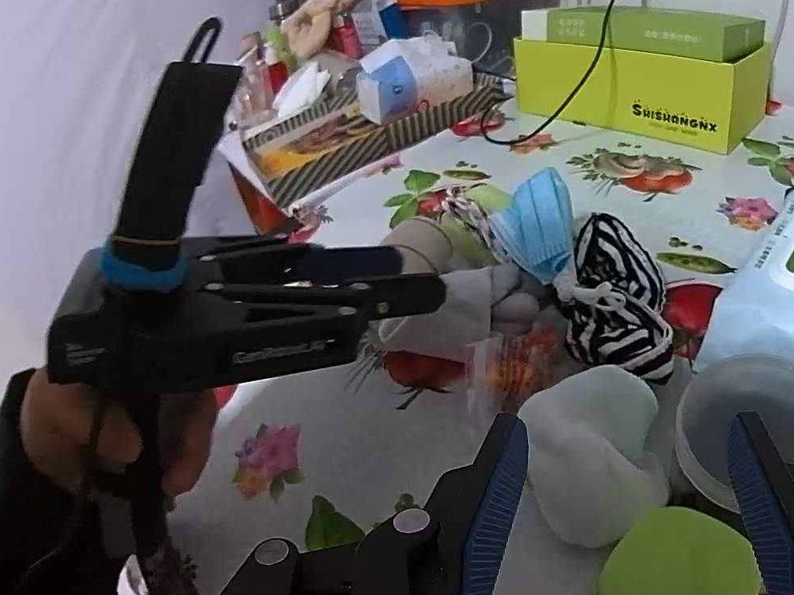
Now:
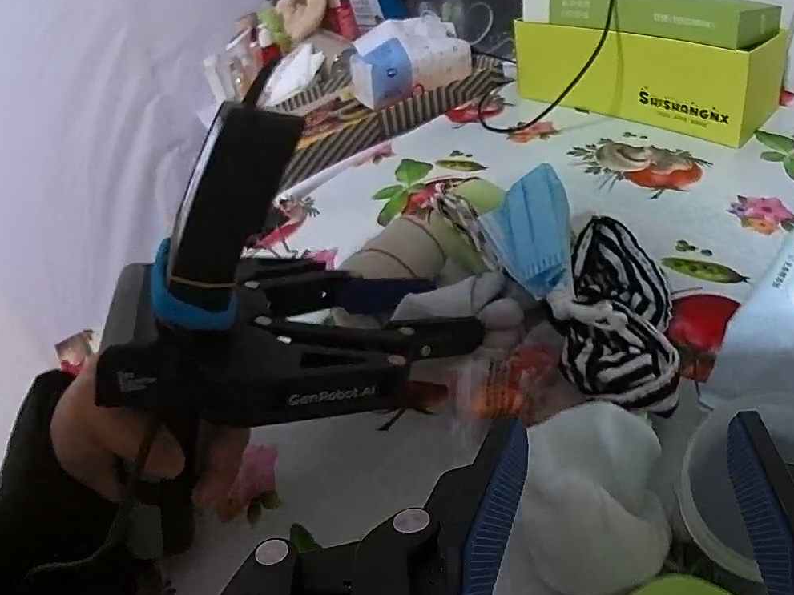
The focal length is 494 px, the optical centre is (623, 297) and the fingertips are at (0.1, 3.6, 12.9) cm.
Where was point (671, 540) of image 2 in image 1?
[670, 493]
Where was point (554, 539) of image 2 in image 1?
[564, 486]
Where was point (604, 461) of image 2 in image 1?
[607, 417]
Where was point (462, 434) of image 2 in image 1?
[478, 403]
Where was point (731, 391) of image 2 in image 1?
[719, 358]
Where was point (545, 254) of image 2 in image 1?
[551, 245]
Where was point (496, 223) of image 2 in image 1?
[505, 221]
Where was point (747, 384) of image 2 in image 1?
[734, 352]
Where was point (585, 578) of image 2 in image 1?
[592, 526]
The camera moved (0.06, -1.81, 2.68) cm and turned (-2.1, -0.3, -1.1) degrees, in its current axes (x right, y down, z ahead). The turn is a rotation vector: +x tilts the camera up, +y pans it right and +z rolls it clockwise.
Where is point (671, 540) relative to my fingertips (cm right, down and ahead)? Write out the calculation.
Match in image 1: (670, 493)
Lens distortion: too large to triangulate
Estimated depth ≈ 17.2 cm
Right of the camera ≈ 1.8 cm
Down from the camera ≈ 9.3 cm
From the fingertips = (right, down, depth) - fingertips = (1.8, 9.3, 17.2) - (0.1, 3.6, 12.9) = (1.7, 5.7, 4.3) cm
Between the fingers? no
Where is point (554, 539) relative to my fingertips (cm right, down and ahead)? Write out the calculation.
Match in image 1: (564, 486)
Lens distortion: too large to triangulate
Estimated depth ≈ 16.1 cm
Right of the camera ≈ -2.5 cm
Down from the camera ≈ 8.7 cm
From the fingertips = (right, down, depth) - fingertips = (-2.5, 8.7, 16.1) - (0.1, 3.6, 12.9) = (-2.6, 5.1, 3.2) cm
Between the fingers? no
